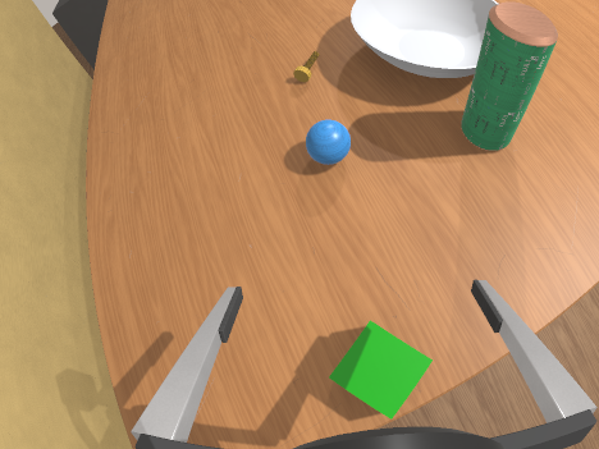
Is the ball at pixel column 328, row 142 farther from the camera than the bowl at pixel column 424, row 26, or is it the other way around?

The bowl

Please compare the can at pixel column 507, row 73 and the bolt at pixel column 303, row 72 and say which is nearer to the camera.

The can

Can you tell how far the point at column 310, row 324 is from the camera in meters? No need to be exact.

Approximately 0.25 meters

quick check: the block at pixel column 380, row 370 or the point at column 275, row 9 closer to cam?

The block at pixel column 380, row 370

